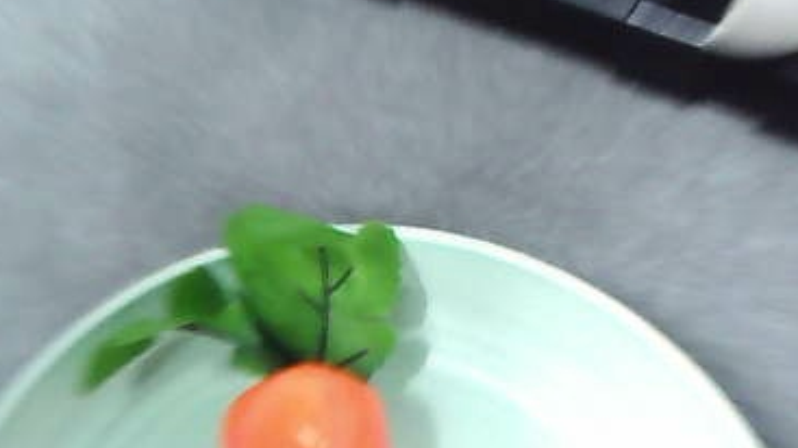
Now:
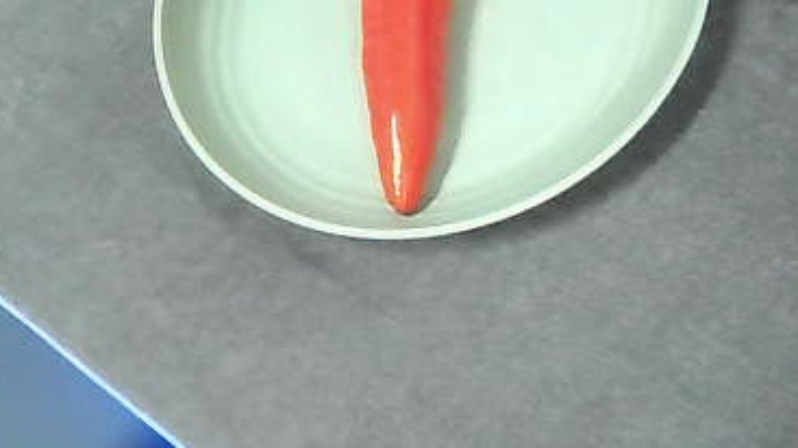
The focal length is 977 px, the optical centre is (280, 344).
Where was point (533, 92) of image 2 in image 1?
out of view
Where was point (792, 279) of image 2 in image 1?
out of view
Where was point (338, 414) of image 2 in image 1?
out of view
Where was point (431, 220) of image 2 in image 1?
out of view
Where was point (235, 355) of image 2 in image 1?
out of view
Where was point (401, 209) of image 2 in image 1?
out of view
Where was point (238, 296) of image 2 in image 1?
out of view
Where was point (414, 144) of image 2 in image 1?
out of view
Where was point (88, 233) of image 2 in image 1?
out of view
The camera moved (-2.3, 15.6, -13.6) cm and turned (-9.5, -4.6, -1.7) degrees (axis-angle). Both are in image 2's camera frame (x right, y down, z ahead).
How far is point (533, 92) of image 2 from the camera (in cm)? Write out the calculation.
In image 1: out of view, so can't triangulate
Estimated depth: about 35.1 cm
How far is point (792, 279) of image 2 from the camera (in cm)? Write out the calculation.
In image 1: out of view, so can't triangulate
Estimated depth: about 31.4 cm
